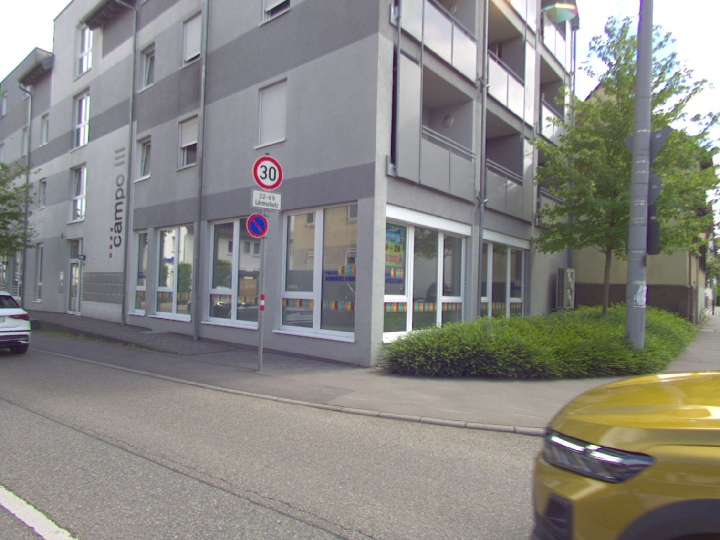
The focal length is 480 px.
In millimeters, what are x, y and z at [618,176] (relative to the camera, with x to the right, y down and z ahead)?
(6367, -2241, 12227)

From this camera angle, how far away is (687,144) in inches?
451

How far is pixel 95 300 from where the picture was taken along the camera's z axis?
16.4 m

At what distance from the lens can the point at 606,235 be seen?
13153mm

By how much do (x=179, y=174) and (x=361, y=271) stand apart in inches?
286

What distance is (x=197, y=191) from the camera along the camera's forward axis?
12.6 meters

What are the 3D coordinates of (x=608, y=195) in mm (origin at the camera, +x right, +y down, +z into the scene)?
(6410, -1878, 12793)

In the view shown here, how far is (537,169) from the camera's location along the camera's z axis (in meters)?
14.2

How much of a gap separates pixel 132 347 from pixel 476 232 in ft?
29.1

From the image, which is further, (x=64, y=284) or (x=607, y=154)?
(x=64, y=284)

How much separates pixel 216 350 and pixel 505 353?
637cm

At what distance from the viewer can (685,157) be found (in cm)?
1124

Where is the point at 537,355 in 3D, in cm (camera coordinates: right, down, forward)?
(291, 136, 801)

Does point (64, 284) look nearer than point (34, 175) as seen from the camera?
Yes

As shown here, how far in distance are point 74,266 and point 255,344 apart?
1168 cm

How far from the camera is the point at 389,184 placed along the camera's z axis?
30.0 ft

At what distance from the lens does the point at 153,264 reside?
14.1 m

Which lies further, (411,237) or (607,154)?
(607,154)

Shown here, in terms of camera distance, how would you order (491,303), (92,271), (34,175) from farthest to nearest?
(34,175) > (92,271) > (491,303)

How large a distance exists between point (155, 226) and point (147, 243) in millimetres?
644

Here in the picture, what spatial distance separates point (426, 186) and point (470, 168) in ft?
6.82

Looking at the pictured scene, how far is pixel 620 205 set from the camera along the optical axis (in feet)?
38.4

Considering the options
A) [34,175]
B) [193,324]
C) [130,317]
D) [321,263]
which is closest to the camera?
[321,263]
